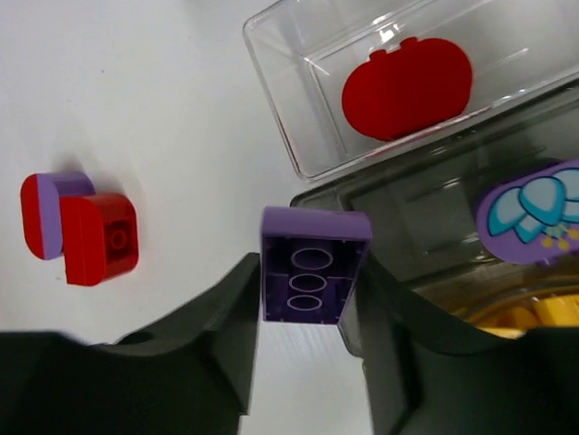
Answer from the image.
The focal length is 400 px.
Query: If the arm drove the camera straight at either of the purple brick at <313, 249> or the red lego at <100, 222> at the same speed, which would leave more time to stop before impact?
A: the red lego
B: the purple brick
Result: A: the red lego
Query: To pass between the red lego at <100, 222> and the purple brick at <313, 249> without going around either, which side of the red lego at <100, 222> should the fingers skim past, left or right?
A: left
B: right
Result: B: right
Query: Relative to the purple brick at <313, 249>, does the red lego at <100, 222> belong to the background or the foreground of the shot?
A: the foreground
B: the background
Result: B: the background
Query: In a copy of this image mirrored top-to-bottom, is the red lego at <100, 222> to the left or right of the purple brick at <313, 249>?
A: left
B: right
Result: A: left
